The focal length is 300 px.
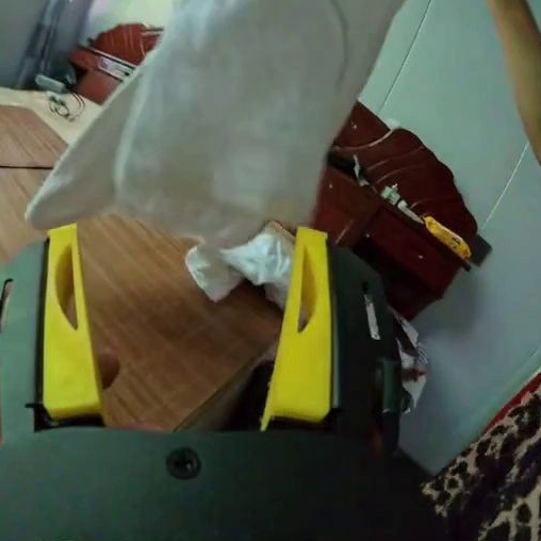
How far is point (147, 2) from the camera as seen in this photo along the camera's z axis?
4.243 feet

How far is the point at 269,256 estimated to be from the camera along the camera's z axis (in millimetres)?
739

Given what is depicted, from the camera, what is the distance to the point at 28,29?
1.15m

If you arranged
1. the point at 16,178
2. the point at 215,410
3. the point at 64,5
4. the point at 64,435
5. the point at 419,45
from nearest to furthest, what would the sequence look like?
1. the point at 64,435
2. the point at 215,410
3. the point at 16,178
4. the point at 419,45
5. the point at 64,5

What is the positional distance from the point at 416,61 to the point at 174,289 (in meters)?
1.24

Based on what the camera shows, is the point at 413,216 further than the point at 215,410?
Yes

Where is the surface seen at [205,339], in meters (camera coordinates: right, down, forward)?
(-0.116, 0.129, 0.543)

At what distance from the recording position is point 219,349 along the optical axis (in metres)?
0.54

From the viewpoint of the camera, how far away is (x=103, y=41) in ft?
4.54

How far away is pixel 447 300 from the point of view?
116.5 cm

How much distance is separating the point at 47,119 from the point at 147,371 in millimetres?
1235

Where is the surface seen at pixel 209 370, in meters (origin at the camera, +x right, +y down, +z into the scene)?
(-0.096, 0.169, 0.488)

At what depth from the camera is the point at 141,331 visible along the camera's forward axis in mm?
466

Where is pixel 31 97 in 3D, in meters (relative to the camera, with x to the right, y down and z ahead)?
(-1.181, -0.885, 1.019)

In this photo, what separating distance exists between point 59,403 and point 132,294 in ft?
1.67

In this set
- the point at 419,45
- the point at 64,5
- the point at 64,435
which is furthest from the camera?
the point at 64,5

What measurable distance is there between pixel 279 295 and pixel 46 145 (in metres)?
0.92

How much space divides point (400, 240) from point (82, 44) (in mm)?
2430

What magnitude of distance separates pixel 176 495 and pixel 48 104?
1.71 metres

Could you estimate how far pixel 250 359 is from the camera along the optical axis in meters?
0.57

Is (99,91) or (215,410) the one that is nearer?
(215,410)

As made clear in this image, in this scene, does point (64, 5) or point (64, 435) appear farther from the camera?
point (64, 5)

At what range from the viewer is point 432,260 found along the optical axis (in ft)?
3.28
